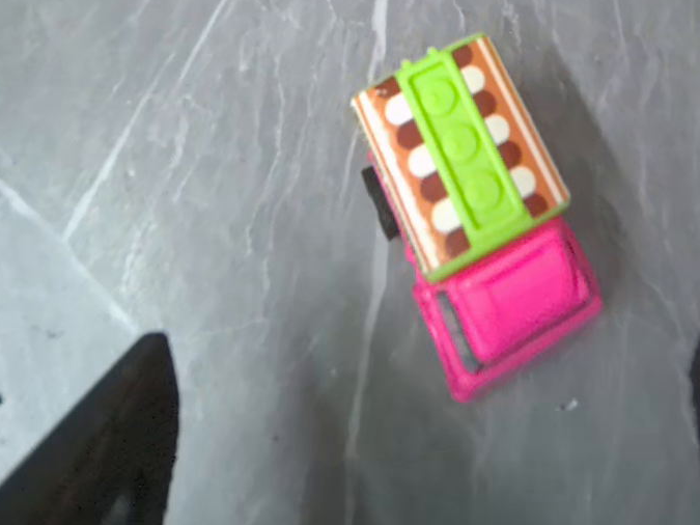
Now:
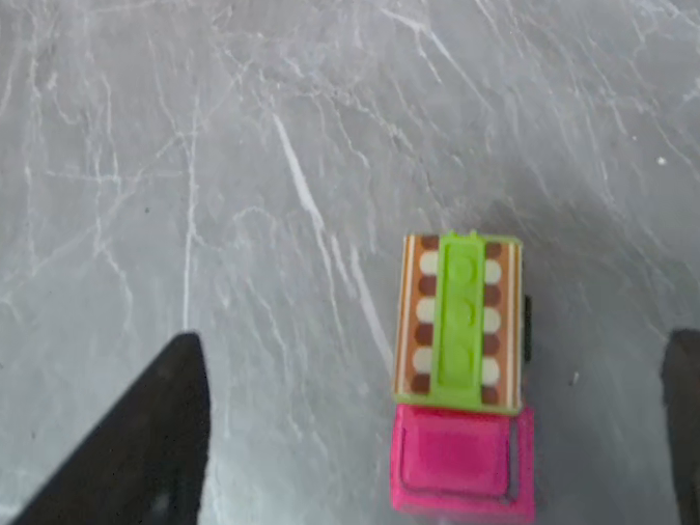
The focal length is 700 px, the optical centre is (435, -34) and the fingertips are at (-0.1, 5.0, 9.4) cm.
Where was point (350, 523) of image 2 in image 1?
[254, 377]
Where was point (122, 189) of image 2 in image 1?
out of view
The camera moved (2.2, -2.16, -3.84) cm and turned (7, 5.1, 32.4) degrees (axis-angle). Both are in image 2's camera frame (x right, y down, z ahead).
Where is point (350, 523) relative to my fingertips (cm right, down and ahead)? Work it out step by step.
Same point in image 1: (254, 377)
Lens distortion: small, but non-square pixels can throw off triangulation
Depth by eye ≈ 15.1 cm
Right of the camera ≈ -1.8 cm
Down from the camera ≈ 11.3 cm
From the fingertips = (right, down, depth) - fingertips = (-1.8, 11.3, 15.1) - (-0.1, 5.0, 9.4) = (-1.7, 6.3, 5.7) cm
Is that point where the fingertips would close? no
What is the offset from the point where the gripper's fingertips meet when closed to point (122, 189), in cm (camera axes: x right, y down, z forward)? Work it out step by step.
Same point in image 1: out of view, so can't triangulate
Depth by eye ≈ 19.0 cm
Right of the camera ≈ -8.5 cm
Down from the camera ≈ 5.7 cm
From the fingertips = (right, down, depth) - fingertips = (-8.5, 5.7, 19.0) - (-0.1, 5.0, 9.4) = (-8.4, 0.7, 9.6) cm
Is that point where the fingertips would close? no
